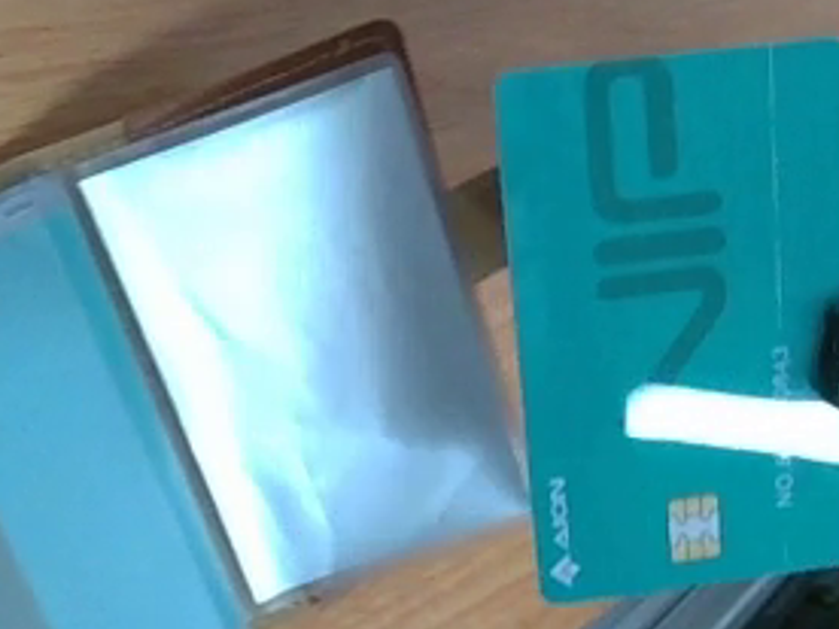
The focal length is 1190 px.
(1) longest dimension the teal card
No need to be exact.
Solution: 8 centimeters.
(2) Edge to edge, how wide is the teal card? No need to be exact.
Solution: 5 centimeters.
